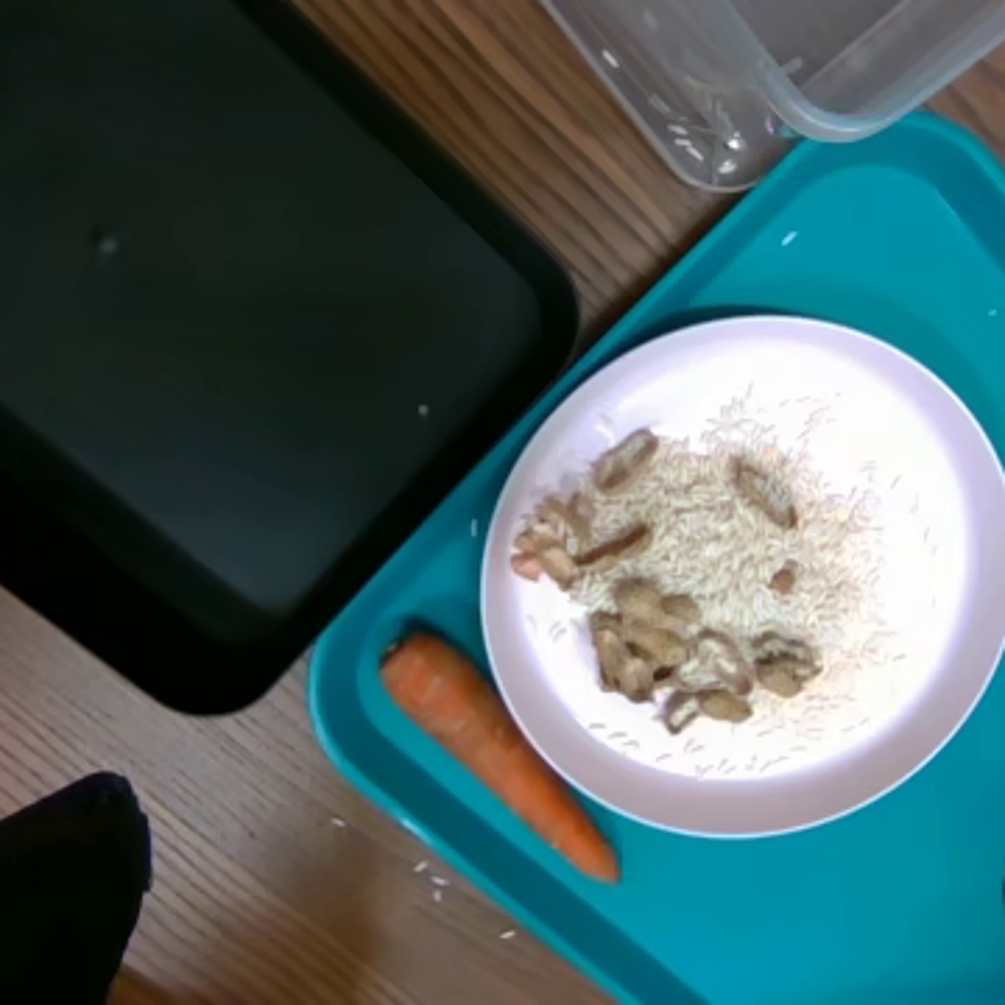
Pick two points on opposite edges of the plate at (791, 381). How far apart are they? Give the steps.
True size ≈ 18.9 cm
Opposite edges: (749, 316), (749, 836)
Apparent size = 836 − 316 = 520 px
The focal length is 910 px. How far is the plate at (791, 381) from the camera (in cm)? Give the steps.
Depth = focal length × true size / apparent size = 910 × 18.9 / 520 = 33.1 cm
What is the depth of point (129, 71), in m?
0.279
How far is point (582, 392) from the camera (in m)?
0.297
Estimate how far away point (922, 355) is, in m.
0.316
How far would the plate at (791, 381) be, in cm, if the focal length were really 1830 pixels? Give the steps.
Depth = focal length × true size / apparent size = 1830 × 18.9 / 520 = 66.5 cm
